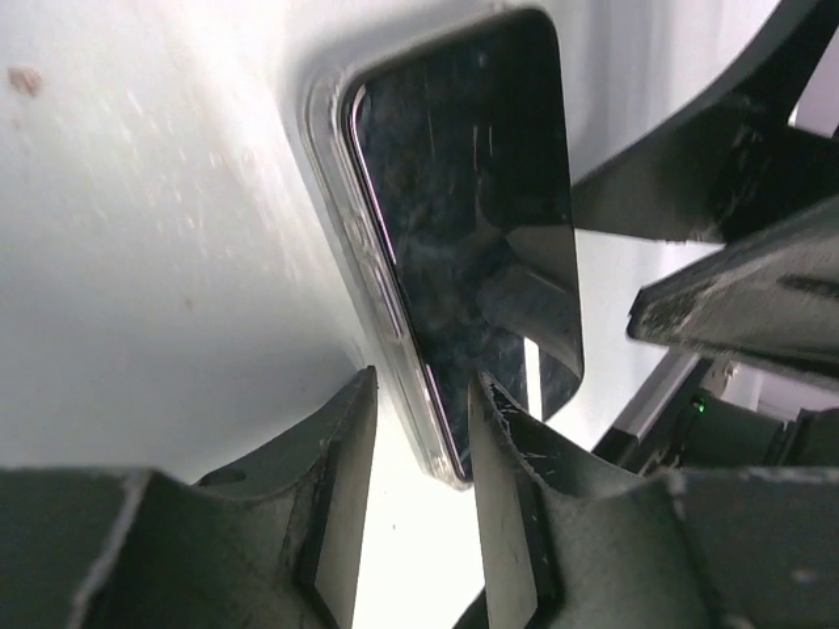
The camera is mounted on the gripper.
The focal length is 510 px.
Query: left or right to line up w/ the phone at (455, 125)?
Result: Right, no doubt.
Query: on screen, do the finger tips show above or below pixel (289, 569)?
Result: In the 2D image, the finger tips are above pixel (289, 569).
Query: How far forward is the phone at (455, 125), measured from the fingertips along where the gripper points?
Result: 42 millimetres or so.
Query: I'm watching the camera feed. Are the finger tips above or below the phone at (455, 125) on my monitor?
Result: In the picture, the finger tips are below the phone at (455, 125).
